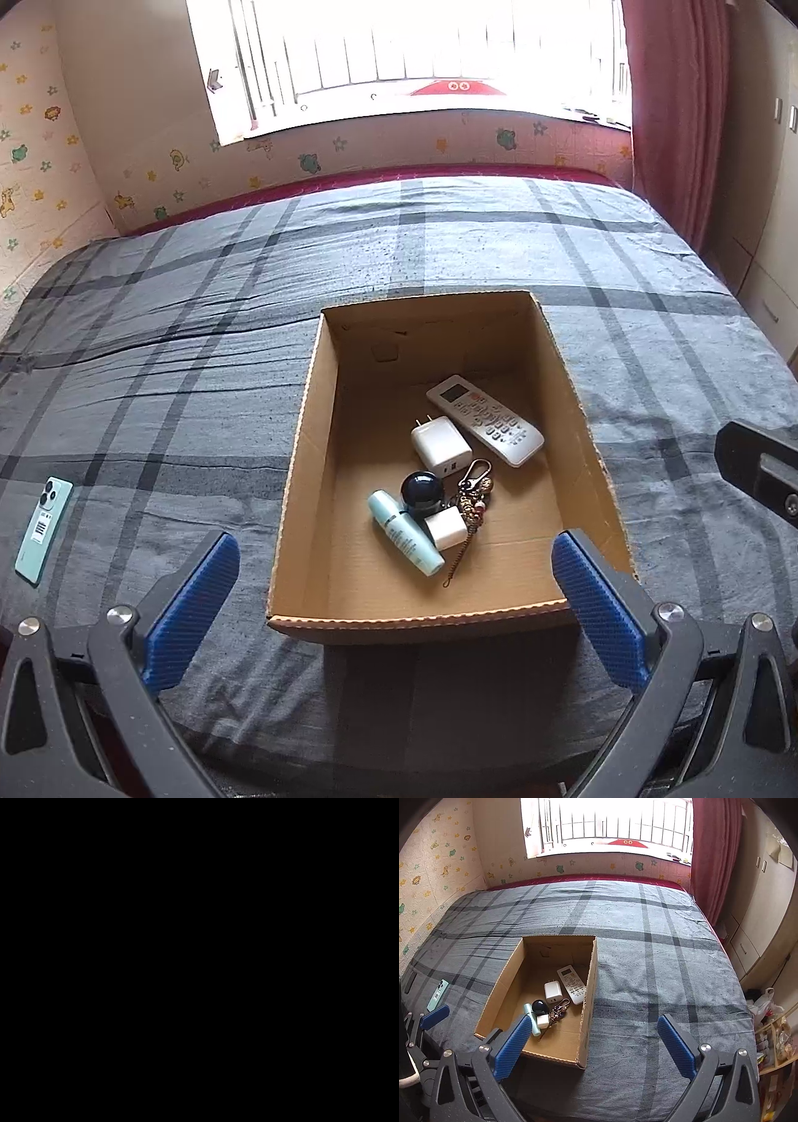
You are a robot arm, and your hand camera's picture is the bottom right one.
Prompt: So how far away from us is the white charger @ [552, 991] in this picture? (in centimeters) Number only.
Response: 37.6

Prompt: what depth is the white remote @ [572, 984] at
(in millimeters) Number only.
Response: 393

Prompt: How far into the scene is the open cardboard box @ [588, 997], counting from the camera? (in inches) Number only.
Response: 11.5

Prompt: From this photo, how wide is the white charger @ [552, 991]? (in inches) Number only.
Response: 1.7

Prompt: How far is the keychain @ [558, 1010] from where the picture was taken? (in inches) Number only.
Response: 14.1

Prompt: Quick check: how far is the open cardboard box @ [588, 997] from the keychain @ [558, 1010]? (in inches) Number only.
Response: 4.3

